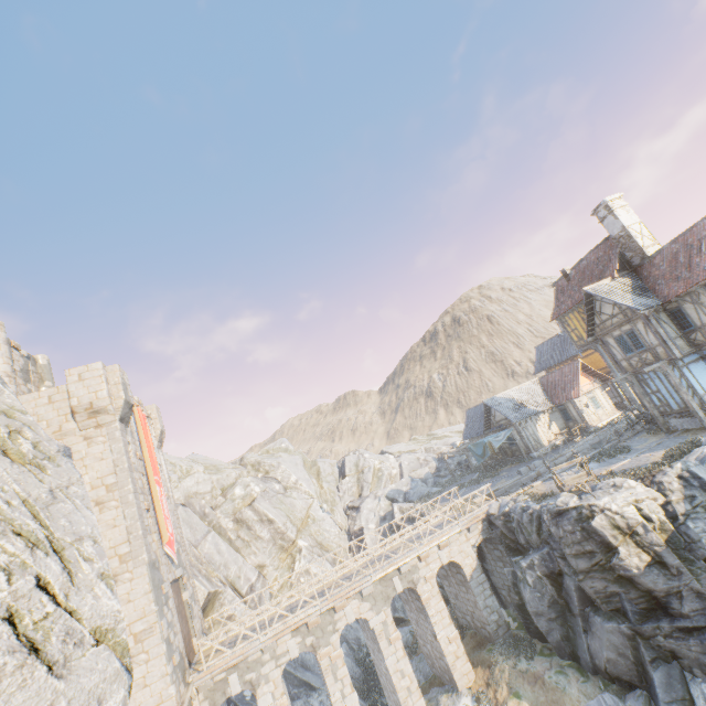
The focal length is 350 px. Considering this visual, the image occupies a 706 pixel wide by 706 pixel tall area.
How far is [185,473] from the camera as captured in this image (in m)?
33.7

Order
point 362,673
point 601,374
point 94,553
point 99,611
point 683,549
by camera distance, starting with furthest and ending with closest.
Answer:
point 601,374
point 362,673
point 683,549
point 94,553
point 99,611

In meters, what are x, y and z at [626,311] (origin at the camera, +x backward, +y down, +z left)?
(-21.55, -2.53, -16.67)

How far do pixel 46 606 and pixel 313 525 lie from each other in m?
30.3

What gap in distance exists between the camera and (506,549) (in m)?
21.5

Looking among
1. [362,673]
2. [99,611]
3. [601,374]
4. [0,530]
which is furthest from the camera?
[601,374]

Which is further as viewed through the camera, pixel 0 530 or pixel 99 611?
pixel 99 611

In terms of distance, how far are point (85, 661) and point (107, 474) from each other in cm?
981

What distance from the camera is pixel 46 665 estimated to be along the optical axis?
7.08 meters

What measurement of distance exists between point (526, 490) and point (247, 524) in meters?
24.4

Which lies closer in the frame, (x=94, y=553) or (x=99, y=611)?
(x=99, y=611)

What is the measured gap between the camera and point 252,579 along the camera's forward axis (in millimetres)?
28375

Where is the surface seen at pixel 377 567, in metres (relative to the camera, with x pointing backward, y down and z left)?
(-19.14, 11.63, -1.35)

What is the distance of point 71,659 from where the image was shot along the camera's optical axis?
749cm

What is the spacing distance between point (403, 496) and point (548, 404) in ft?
57.9

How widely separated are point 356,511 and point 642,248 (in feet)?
109

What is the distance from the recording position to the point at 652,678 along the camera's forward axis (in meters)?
13.5

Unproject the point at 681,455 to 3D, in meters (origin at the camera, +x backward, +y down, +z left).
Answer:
(-16.25, 4.70, -15.11)

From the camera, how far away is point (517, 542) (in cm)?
2045

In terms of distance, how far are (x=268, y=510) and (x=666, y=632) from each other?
29.2 metres

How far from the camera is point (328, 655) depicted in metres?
17.2

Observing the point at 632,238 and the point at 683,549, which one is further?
the point at 632,238

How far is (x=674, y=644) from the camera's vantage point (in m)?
13.2
